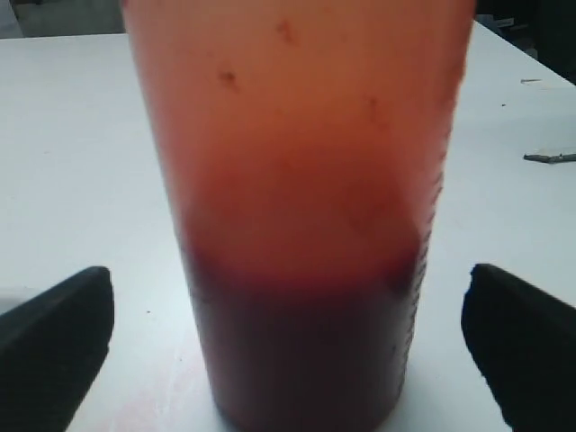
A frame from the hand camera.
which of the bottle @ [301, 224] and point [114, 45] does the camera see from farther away Point [114, 45]
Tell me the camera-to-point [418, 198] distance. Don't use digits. Nine centimetres
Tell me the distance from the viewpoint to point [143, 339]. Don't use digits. Seventeen centimetres
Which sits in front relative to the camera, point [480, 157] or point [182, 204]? Point [182, 204]
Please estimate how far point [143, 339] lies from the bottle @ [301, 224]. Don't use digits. Twelve centimetres
